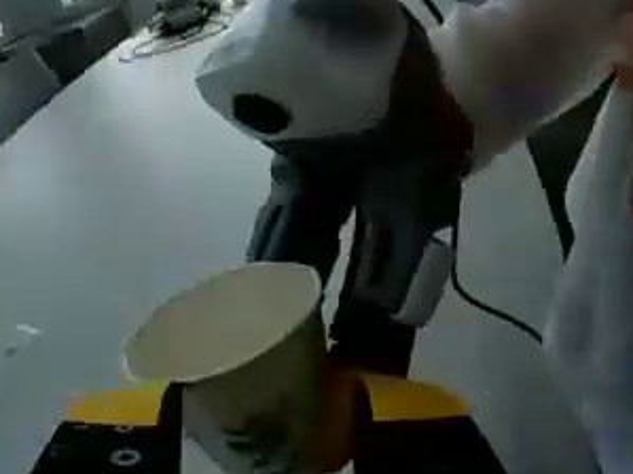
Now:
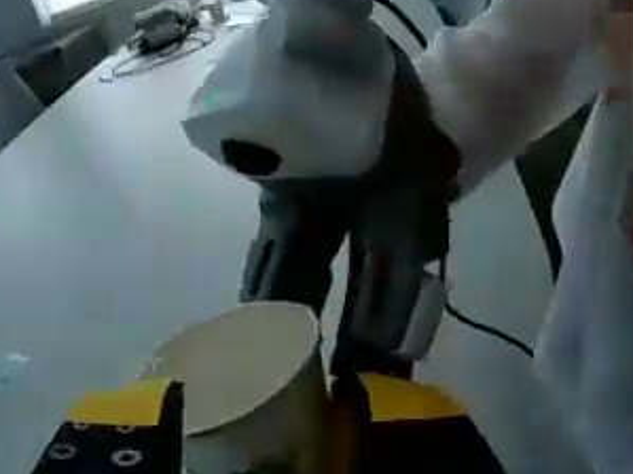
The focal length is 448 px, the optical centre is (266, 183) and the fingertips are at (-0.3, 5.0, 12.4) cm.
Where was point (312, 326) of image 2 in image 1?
[314, 285]
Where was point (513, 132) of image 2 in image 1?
[527, 111]
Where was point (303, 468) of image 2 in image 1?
[297, 436]
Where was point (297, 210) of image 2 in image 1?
[303, 176]
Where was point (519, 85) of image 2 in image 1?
[534, 65]
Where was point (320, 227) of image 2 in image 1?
[324, 195]
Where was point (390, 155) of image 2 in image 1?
[395, 117]
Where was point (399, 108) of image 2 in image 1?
[406, 70]
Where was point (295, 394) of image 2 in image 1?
[293, 354]
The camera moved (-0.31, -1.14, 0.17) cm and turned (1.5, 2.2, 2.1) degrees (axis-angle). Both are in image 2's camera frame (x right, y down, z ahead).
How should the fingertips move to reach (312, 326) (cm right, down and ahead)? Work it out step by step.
In image 1: (314, 285)
Lens distortion: too large to triangulate
Depth ≈ 15.0 cm
Right of the camera ≈ 1.6 cm
Down from the camera ≈ 5.0 cm
Offset = (right, down, depth) - fingertips = (1.6, 5.0, 15.0) - (-0.3, 5.0, 12.4) = (1.9, 0.0, 2.6) cm
Between the fingers? no
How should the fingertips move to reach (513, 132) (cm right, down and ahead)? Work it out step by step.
In image 1: (527, 111)
Lens distortion: too large to triangulate
Depth ≈ 18.0 cm
Right of the camera ≈ 11.2 cm
Down from the camera ≈ -2.3 cm
Offset = (right, down, depth) - fingertips = (11.2, -2.3, 18.0) - (-0.3, 5.0, 12.4) = (11.5, -7.3, 5.6) cm
Between the fingers? no
